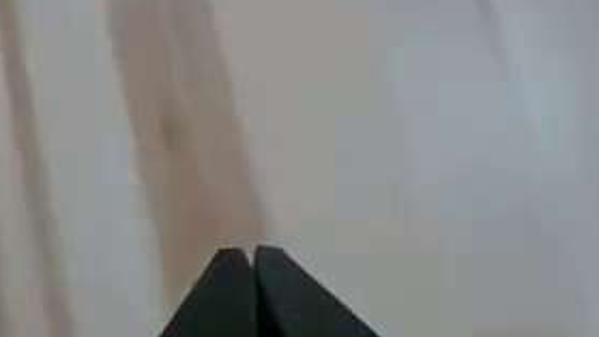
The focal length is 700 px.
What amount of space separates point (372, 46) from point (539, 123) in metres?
0.06

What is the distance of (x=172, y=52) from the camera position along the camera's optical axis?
24.9cm

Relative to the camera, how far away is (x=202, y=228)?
0.24 metres

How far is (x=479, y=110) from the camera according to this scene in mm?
247

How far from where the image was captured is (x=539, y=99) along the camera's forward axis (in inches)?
9.76

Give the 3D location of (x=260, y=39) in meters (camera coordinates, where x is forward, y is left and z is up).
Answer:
(0.250, 0.015, 0.046)

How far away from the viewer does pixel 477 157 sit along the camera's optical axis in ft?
0.80

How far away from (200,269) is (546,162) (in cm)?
11.9

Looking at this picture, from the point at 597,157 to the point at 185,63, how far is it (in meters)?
0.14

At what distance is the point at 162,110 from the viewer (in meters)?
0.25

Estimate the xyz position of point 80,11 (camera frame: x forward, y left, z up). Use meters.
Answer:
(0.251, 0.082, 0.059)

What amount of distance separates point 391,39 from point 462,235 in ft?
0.23

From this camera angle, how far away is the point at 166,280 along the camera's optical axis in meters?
0.24

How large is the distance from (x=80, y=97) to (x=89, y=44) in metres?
0.02

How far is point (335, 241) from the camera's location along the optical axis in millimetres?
240

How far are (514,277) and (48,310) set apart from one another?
15.7cm

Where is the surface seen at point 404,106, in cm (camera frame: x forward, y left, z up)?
(24.7, -3.4, 2.1)

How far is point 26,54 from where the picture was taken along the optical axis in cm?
24.8
